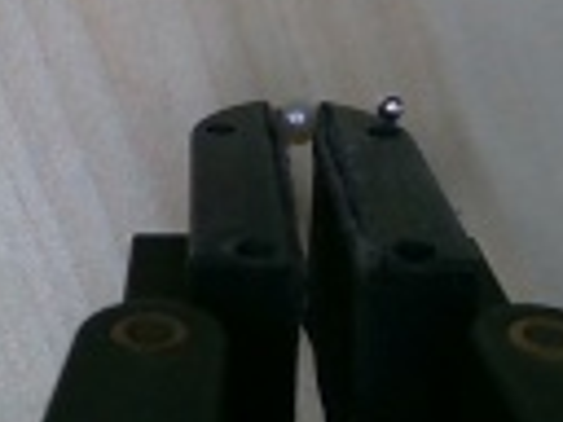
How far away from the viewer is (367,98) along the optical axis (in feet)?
0.392

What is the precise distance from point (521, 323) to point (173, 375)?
2.6cm

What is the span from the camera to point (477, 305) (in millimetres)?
74

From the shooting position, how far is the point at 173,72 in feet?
0.385

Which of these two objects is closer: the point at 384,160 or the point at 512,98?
the point at 384,160

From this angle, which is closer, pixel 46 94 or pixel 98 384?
pixel 98 384

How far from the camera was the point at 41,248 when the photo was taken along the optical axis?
12.3cm

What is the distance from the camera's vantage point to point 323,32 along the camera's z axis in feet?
0.384

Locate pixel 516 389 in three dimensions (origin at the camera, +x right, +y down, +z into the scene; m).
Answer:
(0.015, 0.012, 0.066)

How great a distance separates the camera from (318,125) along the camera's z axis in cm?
11.3

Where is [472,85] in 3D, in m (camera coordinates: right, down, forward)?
(0.023, -0.016, 0.120)

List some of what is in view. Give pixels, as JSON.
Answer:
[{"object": "tiny beaded metal stud", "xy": [288, 112]}]

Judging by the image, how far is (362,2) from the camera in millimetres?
116

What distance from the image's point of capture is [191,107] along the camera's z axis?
0.389 feet

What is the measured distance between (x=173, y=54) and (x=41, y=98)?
1.8cm

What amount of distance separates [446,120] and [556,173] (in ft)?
0.051

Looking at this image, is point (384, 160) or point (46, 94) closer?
point (384, 160)
